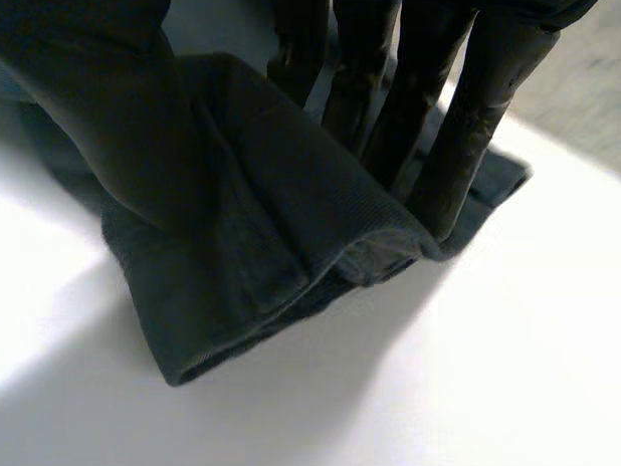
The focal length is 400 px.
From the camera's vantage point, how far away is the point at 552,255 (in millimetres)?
413

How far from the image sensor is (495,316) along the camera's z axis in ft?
1.149

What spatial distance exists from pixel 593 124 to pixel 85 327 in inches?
26.03

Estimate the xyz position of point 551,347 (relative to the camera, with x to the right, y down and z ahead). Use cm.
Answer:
(21.1, 10.1, 34.6)

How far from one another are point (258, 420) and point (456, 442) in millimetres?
144

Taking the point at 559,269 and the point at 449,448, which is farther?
the point at 559,269

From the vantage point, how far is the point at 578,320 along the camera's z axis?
37.0cm

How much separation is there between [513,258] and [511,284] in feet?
0.107

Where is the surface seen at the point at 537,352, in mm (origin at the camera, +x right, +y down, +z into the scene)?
(195, 103, 341)

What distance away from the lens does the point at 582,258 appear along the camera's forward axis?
1.385ft

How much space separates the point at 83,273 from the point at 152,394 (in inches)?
3.83

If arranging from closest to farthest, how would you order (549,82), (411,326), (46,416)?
(46,416), (411,326), (549,82)

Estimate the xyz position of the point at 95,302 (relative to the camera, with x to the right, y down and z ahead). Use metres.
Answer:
(-0.145, 0.047, 0.264)

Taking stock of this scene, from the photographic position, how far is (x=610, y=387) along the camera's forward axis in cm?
33.9

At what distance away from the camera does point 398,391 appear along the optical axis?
0.291 metres

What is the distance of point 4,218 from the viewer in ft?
0.905

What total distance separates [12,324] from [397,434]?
0.261 m

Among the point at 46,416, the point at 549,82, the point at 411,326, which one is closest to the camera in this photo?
the point at 46,416

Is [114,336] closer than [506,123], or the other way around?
[114,336]

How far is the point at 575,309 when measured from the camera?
37.7 centimetres

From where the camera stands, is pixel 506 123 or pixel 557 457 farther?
pixel 506 123

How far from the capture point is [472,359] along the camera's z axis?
12.67 inches

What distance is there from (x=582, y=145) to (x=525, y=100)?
104 mm
